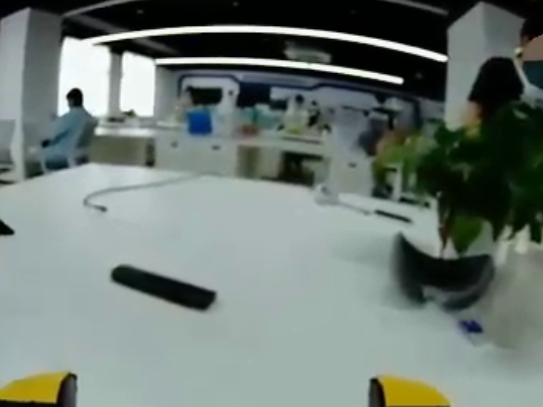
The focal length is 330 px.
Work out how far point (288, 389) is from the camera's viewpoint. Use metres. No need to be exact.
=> approx. 0.27 m
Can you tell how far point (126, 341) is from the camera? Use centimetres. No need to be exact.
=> approx. 29 cm
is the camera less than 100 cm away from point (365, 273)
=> yes
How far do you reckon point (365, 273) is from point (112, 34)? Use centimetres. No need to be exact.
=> approx. 505 cm
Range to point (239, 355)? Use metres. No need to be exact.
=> approx. 0.31 m
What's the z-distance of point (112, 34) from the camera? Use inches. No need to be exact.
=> approx. 158 in
